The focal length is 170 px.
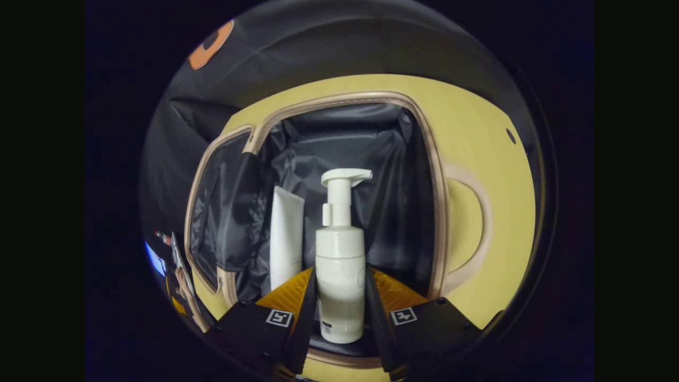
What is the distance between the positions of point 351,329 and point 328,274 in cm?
6.4

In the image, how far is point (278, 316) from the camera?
69mm

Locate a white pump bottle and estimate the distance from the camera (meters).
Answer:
[340,265], 0.117 meters

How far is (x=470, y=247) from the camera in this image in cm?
16.5

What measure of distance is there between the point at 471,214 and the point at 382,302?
175 millimetres

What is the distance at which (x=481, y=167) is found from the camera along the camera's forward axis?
186 millimetres

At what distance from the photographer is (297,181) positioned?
227mm

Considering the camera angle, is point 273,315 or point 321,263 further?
point 321,263

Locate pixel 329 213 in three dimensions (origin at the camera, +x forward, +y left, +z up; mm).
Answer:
(135, 8, -5)

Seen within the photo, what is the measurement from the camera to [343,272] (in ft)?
0.38

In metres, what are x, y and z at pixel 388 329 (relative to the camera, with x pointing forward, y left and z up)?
(0.062, -0.024, -0.067)

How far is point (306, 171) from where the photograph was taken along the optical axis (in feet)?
0.74

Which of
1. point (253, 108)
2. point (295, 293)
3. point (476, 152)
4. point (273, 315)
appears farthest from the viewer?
point (253, 108)

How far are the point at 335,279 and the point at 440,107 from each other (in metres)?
0.35

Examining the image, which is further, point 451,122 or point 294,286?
point 451,122

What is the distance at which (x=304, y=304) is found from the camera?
0.09 meters

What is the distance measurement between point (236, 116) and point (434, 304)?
583mm

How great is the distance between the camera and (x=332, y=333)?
11.3 cm

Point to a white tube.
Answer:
[286,233]
